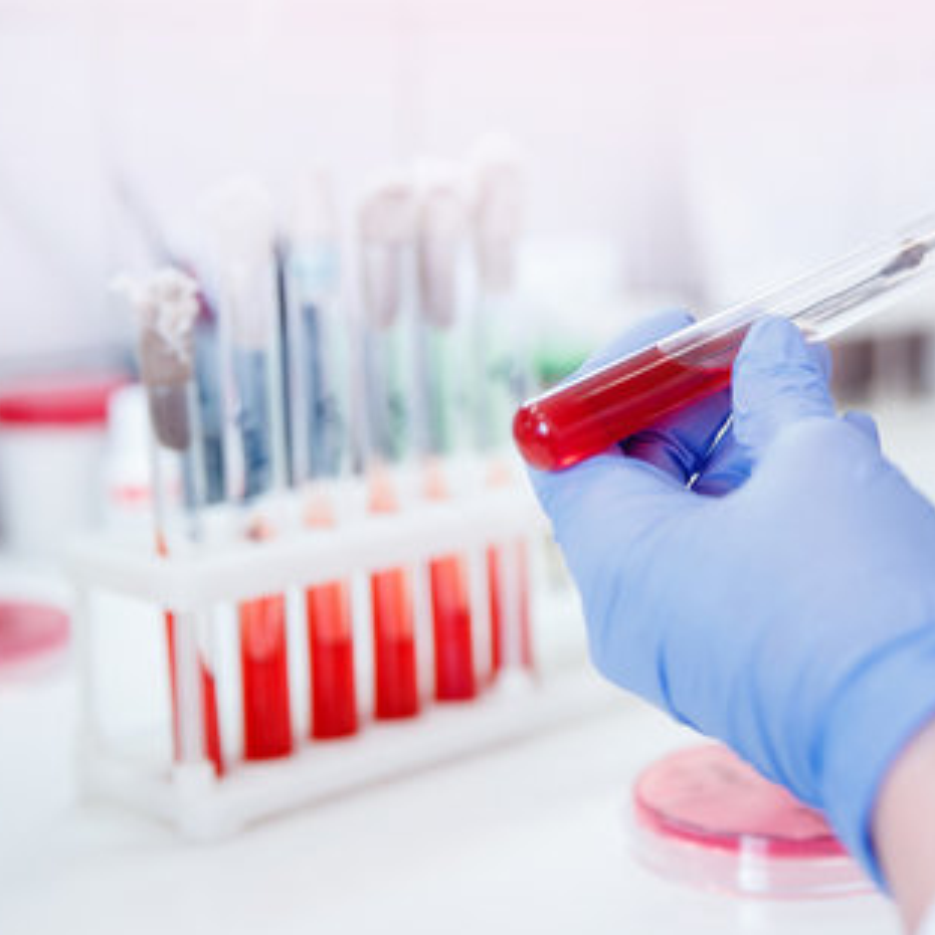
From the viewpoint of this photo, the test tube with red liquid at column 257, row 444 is 783 mm away.
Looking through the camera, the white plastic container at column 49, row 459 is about 1027 mm away.
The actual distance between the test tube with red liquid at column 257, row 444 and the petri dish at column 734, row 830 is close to 210 mm.
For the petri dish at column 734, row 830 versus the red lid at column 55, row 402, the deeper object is the red lid.
